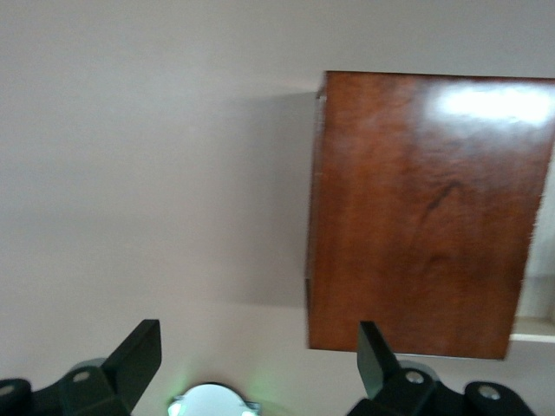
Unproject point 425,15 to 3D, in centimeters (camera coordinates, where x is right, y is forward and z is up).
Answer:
(23.1, 53.0, 31.3)

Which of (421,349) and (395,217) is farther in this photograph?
(421,349)

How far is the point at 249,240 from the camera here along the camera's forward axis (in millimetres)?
635

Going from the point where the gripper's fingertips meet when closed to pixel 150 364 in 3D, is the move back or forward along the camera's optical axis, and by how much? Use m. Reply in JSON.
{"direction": "back", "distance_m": 0.023}

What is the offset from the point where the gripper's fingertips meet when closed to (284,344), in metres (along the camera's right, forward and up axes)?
(0.020, 0.519, -0.208)

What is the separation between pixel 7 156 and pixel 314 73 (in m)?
0.587

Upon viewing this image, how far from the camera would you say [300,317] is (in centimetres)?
66.6

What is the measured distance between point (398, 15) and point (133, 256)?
2.089 feet

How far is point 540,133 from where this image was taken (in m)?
0.363

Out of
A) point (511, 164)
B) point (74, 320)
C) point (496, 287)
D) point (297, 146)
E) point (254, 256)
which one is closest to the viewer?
point (511, 164)

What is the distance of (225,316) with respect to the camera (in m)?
0.676

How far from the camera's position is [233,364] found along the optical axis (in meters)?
0.702

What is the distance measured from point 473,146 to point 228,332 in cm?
55.0

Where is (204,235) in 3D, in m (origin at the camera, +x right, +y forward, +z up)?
(-0.144, 0.638, -0.045)

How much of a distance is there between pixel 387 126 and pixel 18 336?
845 millimetres

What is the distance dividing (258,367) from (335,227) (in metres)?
0.442

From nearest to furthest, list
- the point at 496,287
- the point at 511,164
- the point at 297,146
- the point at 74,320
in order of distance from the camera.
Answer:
the point at 511,164, the point at 496,287, the point at 297,146, the point at 74,320

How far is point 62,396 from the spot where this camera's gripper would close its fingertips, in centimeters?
8.5

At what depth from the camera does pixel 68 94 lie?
1.946 ft

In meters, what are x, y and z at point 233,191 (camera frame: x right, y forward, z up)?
(-0.085, 0.615, 0.036)

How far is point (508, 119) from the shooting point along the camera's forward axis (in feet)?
1.184

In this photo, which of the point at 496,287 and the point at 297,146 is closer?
the point at 496,287

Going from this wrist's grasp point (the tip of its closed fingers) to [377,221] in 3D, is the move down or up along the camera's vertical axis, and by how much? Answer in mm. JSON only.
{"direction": "up", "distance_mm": 51}

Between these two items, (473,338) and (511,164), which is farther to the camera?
(473,338)

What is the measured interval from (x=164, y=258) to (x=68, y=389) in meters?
0.576

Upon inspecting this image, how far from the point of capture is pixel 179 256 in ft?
2.137

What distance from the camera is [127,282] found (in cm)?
67.1
